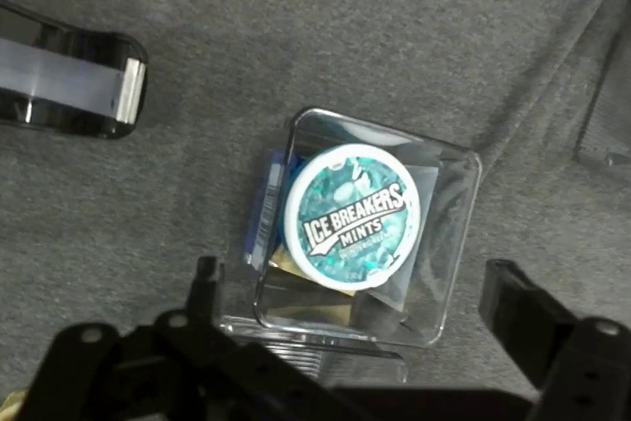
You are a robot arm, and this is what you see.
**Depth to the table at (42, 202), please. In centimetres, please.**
Close to 25.9 centimetres.

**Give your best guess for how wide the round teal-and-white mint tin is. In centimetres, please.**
7.0 centimetres wide.

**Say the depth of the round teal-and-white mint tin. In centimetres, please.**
Maybe 23.5 centimetres.

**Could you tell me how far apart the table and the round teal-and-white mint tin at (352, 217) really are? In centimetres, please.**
Best guess: 16.3 centimetres.

